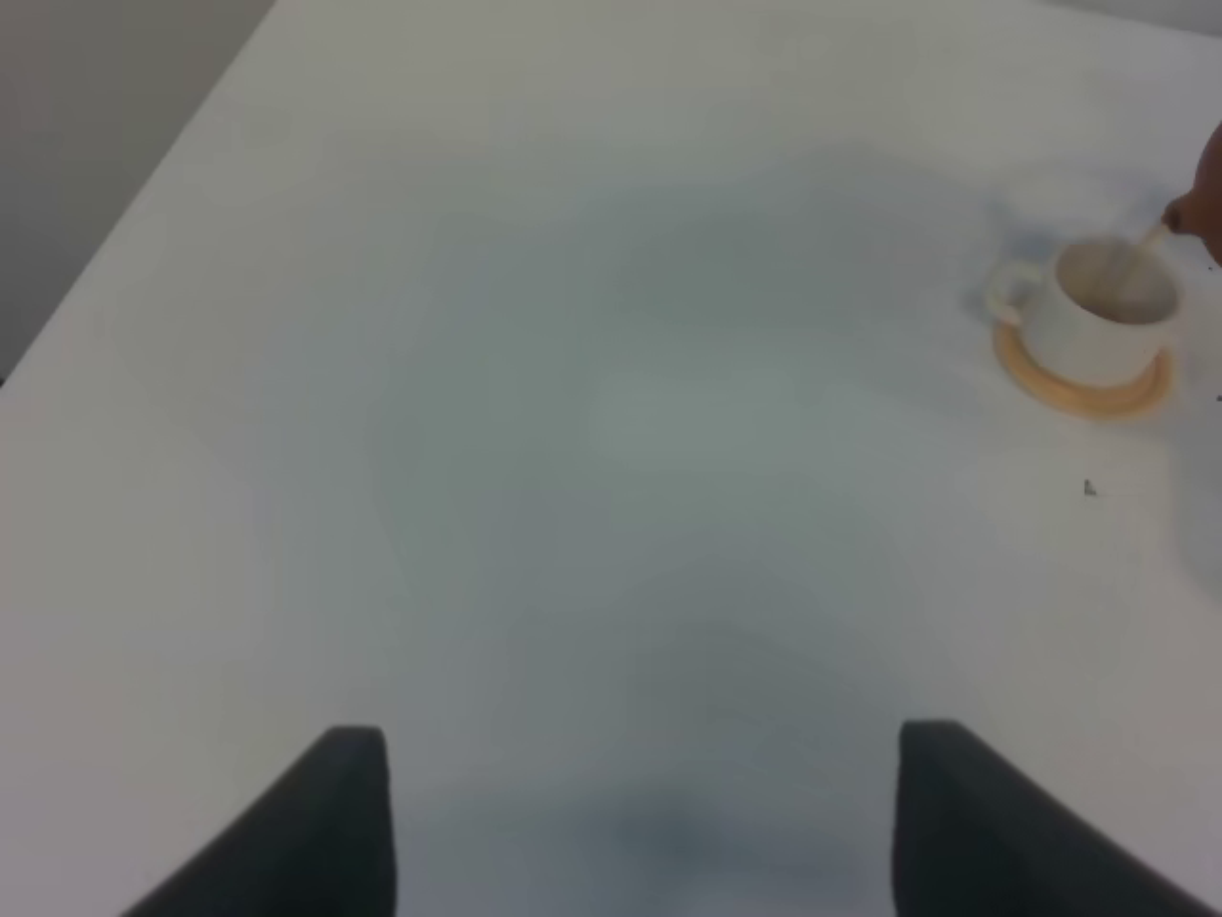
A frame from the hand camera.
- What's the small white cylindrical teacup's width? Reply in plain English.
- The breadth of the small white cylindrical teacup is about 6.1 cm.
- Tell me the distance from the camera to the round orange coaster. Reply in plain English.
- Looking through the camera, the round orange coaster is about 47.8 cm away.
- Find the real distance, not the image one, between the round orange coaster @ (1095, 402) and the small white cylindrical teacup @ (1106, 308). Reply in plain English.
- The straight-line distance between the round orange coaster and the small white cylindrical teacup is 4.0 cm.
